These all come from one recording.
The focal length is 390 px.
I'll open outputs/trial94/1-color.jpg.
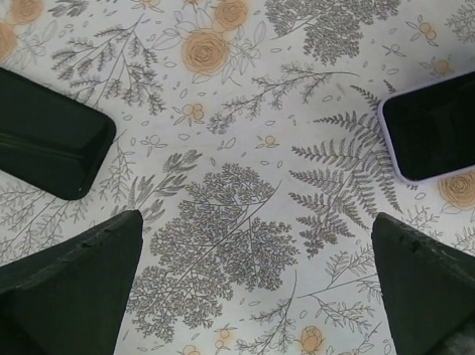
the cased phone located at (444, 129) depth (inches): 11.8
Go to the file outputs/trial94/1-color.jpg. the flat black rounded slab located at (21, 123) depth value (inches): 12.8
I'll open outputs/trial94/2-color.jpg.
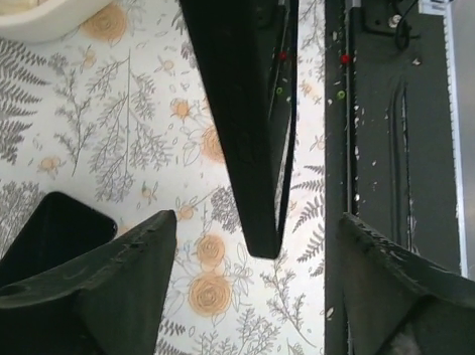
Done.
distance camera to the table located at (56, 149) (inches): 14.7
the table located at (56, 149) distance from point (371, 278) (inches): 13.5
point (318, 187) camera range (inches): 15.9
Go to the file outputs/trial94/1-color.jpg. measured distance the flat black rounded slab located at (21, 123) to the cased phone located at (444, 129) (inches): 13.3
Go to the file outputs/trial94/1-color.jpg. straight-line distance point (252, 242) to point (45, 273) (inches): 9.2
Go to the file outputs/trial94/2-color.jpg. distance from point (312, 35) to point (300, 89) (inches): 2.7
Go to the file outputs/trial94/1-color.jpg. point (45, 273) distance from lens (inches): 3.5
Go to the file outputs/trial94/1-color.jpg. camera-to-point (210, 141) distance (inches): 12.7
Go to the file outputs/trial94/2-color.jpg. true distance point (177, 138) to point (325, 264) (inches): 7.7
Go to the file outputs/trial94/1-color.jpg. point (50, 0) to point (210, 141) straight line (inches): 7.4
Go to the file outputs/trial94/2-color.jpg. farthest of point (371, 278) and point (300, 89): point (300, 89)
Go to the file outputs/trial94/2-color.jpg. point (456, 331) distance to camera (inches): 2.3
